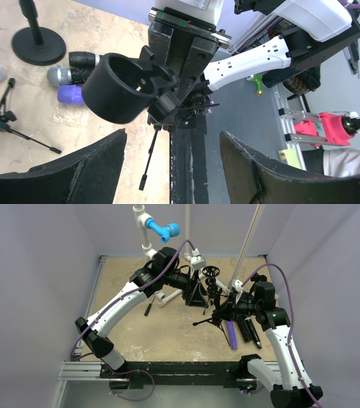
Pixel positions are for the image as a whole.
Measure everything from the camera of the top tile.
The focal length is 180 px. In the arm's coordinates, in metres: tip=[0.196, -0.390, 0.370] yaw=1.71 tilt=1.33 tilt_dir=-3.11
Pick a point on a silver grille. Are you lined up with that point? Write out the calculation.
Silver grille: at (64, 76)
Spot straight below the gripper: (119, 173)
Offset right in the picture ≈ -0.162 m
Offset up in the picture ≈ 0.200 m
Picture right, in the arm's axes = (cos(yaw), sin(yaw)) = (cos(1.71), sin(1.71)) = (-0.139, 0.990)
Picture up, in the arm's axes = (-sin(yaw), cos(yaw)) = (-0.990, -0.139)
Move = offset right × picture right + offset up × picture up = -0.162 × (-0.139, 0.990) + 0.200 × (-0.990, -0.139) = (-0.175, -0.188) m
New position = tip + move = (0.196, -0.390) + (-0.175, -0.188) = (0.021, -0.578) m
Distance to move = √((-0.175)² + (-0.188)²) = 0.257 m
Lined up (within 0.02 m)? 0.257 ≥ 0.02, so no
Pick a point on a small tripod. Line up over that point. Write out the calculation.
Small tripod: at (8, 119)
Spot straight below the gripper: (119, 173)
Offset right in the picture ≈ -0.220 m
Offset up in the picture ≈ 0.079 m
Picture right, in the arm's axes = (cos(yaw), sin(yaw)) = (cos(1.71), sin(1.71)) = (-0.139, 0.990)
Picture up, in the arm's axes = (-sin(yaw), cos(yaw)) = (-0.990, -0.139)
Move = offset right × picture right + offset up × picture up = -0.220 × (-0.139, 0.990) + 0.079 × (-0.990, -0.139) = (-0.048, -0.229) m
New position = tip + move = (0.196, -0.390) + (-0.048, -0.229) = (0.148, -0.619) m
Distance to move = √((-0.048)² + (-0.229)²) = 0.234 m
Lined up before the move (within 0.02 m)? 0.234 ≥ 0.02, so no
